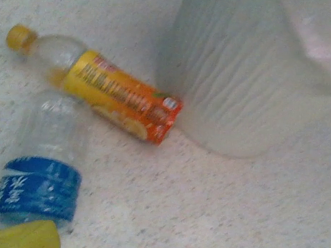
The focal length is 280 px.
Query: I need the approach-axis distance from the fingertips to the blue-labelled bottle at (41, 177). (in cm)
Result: 11.1 cm.
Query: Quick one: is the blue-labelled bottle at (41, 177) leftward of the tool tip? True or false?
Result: True.
